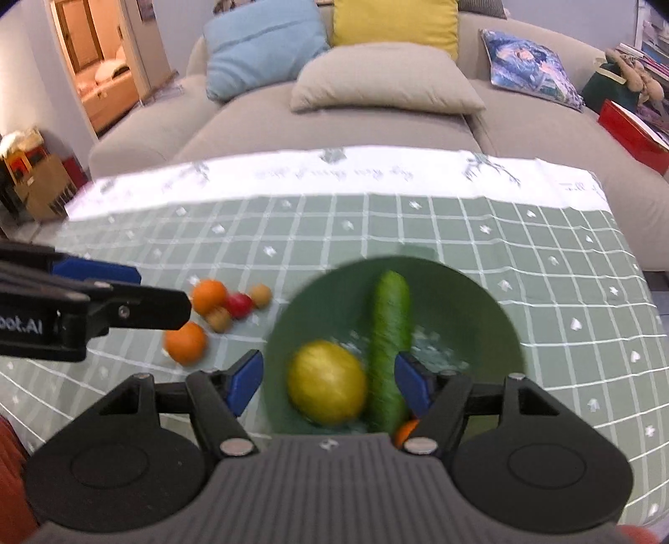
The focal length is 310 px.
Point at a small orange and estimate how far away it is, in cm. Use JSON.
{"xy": [184, 344], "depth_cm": 28.6}
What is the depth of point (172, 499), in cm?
3.7
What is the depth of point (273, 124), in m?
0.65
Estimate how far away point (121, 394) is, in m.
0.07
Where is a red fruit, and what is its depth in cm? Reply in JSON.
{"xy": [238, 303], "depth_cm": 32.4}
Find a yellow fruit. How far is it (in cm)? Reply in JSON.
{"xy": [326, 378], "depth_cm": 22.1}
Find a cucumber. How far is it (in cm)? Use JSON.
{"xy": [391, 312], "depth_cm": 25.2}
